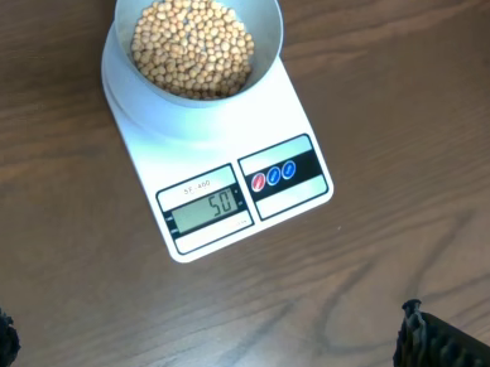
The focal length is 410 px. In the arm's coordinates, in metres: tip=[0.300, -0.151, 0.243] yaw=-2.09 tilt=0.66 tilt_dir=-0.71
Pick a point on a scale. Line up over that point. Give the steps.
Scale: at (229, 164)
Where the gripper would land: (163, 286)
Offset right in the image ≈ 0.050 m
Offset up in the image ≈ 0.100 m
Image right, in the arm's axes = (cos(yaw), sin(yaw)) = (cos(-2.09), sin(-2.09)) = (-0.496, -0.868)
Image up, in the arm's axes = (-sin(yaw), cos(yaw)) = (0.868, -0.496)
Move = offset right · image right + offset up · image up = 0.050 · (-0.496, -0.868) + 0.100 · (0.868, -0.496) = (0.062, -0.093) m
Target = tip + move = (0.300, -0.151) + (0.062, -0.093) = (0.362, -0.244) m
Distance to move = √(0.062² + (-0.093)²) = 0.112 m
Lined up before the move (within 0.02 m)? 0.112 ≥ 0.02, so no
